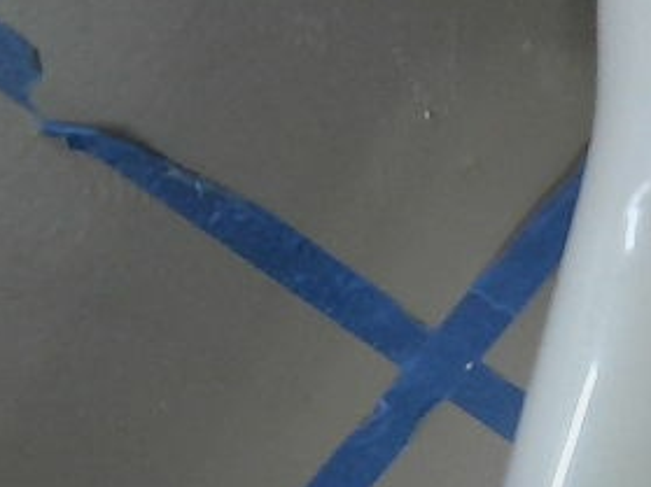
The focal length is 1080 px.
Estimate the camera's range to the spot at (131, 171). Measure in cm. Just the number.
19.0
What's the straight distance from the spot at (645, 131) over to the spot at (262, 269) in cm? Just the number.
8.6
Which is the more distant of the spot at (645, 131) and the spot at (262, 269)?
spot at (262, 269)
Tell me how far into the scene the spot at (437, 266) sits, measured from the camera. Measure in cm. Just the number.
18.9
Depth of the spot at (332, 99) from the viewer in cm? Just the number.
18.1
